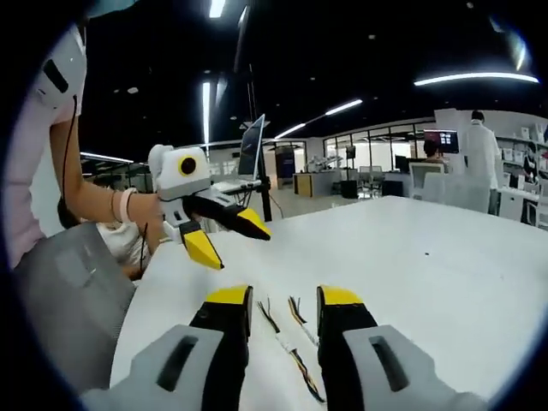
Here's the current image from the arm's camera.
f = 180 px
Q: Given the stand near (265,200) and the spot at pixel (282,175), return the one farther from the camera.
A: The spot at pixel (282,175)
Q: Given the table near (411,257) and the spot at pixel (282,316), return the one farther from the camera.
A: The table near (411,257)
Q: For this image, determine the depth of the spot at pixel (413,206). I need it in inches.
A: Roughly 27.3 in
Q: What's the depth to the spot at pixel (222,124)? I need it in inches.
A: Roughly 189.8 in
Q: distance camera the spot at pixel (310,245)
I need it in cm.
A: Roughly 45.0 cm
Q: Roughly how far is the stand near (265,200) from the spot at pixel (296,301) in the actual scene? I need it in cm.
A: Roughly 62.0 cm
